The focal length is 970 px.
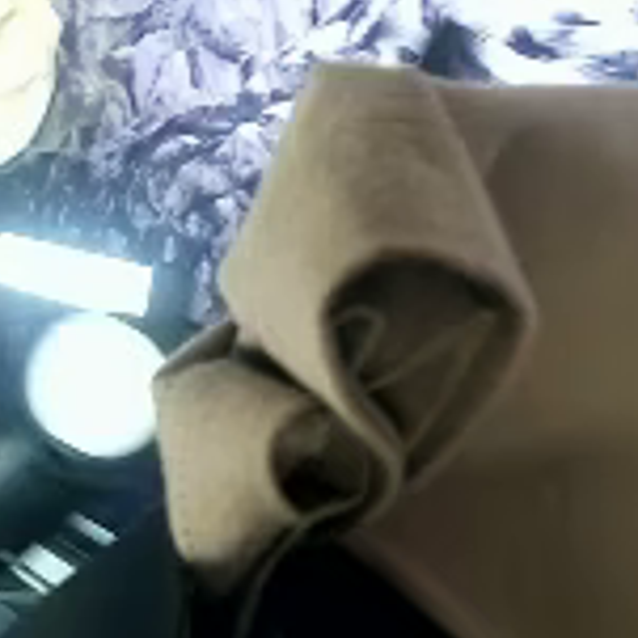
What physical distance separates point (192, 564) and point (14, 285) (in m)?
0.735

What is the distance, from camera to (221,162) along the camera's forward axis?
24.68 inches

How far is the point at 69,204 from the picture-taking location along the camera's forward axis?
75.4 cm

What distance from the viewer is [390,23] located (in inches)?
21.00

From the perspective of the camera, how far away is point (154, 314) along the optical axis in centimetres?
67.7

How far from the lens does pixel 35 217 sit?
0.791 m

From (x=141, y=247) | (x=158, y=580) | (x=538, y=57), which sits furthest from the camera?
(x=141, y=247)

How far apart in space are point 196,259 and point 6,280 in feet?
0.865

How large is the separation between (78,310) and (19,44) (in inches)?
8.34

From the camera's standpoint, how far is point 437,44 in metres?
0.512

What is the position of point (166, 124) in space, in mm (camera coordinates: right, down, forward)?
(-105, -134, 668)

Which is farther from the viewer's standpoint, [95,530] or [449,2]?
[95,530]

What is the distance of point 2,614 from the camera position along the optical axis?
68.3 cm

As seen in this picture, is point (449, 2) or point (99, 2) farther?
point (99, 2)

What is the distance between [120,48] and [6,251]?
22.2 cm

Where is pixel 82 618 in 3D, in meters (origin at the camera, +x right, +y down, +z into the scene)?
(-0.025, 0.033, 0.101)

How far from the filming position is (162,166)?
67.1 centimetres

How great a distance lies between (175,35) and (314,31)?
0.441ft

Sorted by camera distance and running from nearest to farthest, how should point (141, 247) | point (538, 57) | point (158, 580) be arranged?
point (158, 580) → point (538, 57) → point (141, 247)

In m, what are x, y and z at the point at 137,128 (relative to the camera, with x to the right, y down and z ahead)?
(-0.130, -0.136, 0.693)

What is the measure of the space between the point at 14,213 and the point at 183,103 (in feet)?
0.784

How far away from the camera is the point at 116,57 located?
712mm

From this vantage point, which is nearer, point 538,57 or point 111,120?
point 538,57
